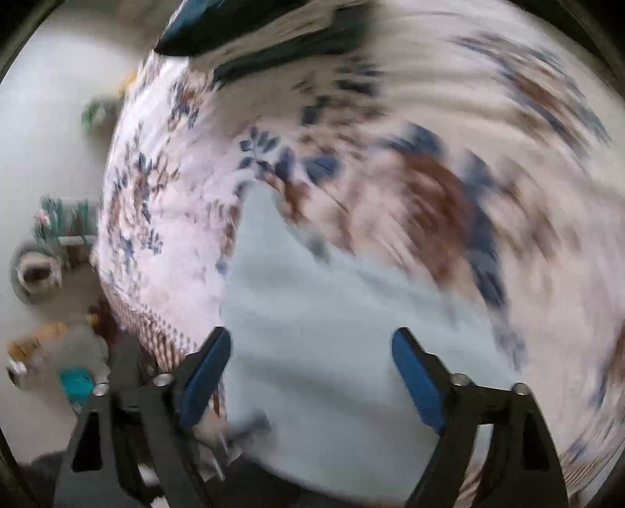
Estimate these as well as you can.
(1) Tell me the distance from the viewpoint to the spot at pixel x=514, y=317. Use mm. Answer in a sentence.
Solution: In camera coordinates, the spot at pixel x=514, y=317 has a depth of 212 mm.
